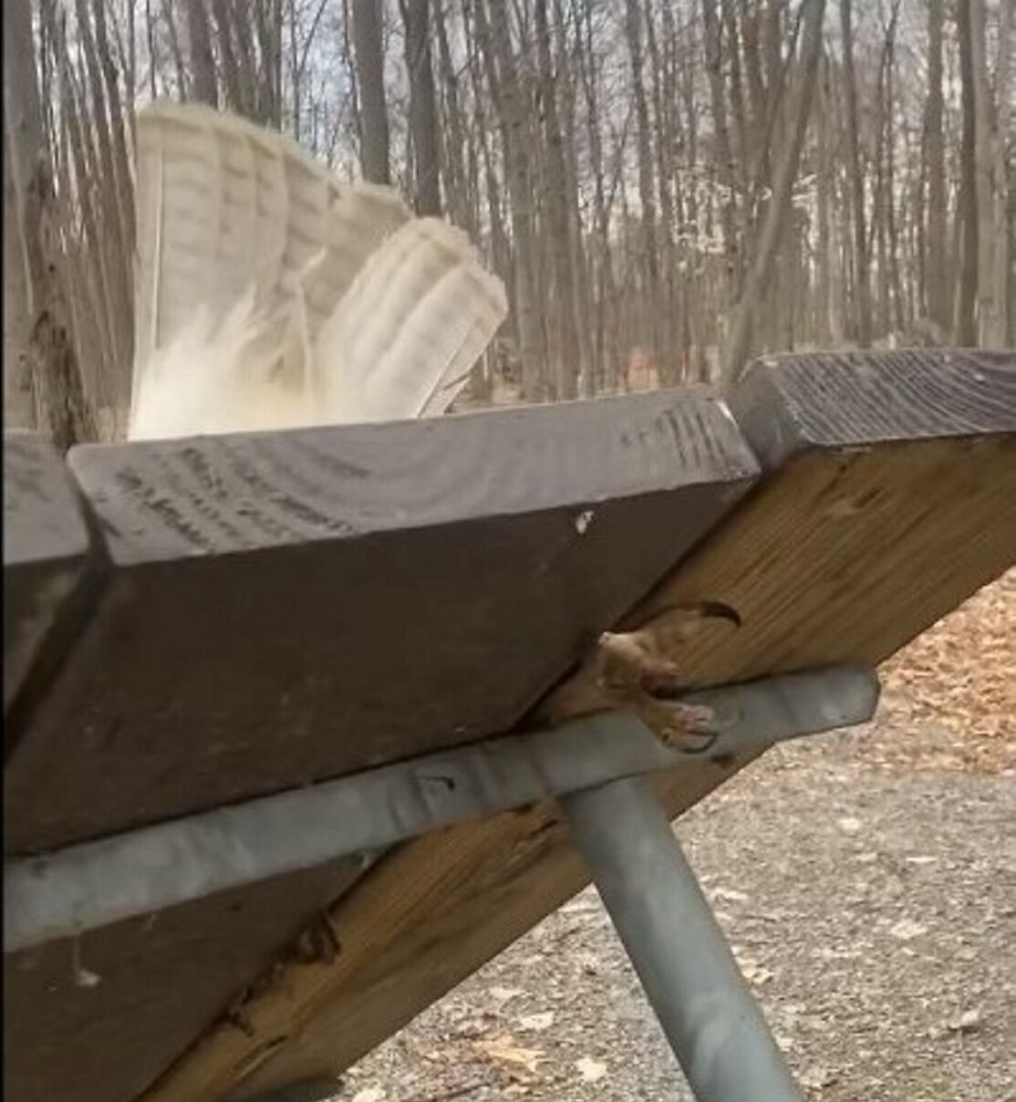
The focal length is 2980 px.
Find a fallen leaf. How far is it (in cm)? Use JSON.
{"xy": [512, 1054], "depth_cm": 358.7}
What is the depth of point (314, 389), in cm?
179.9
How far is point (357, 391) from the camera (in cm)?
177.3
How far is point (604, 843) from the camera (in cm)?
157.0
